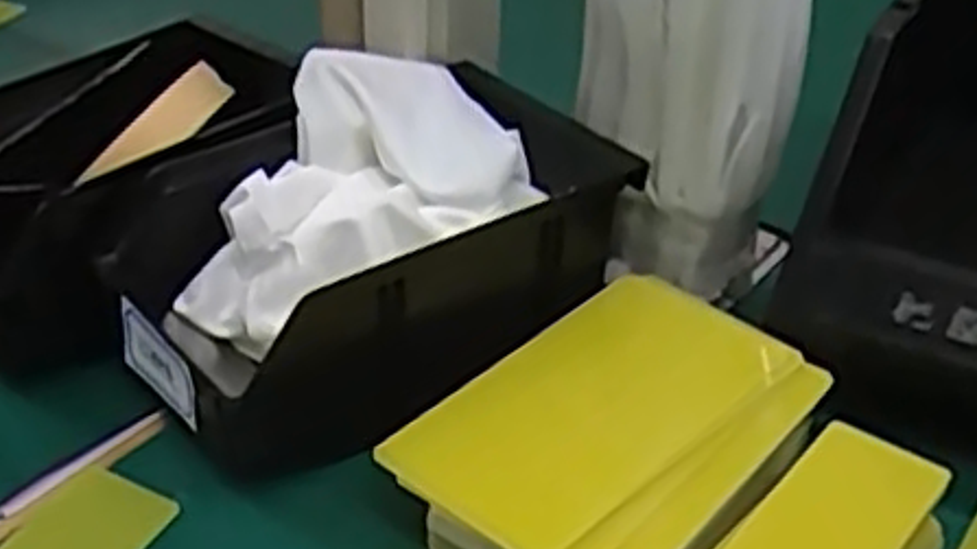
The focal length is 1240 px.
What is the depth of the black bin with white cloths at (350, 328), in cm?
45.7
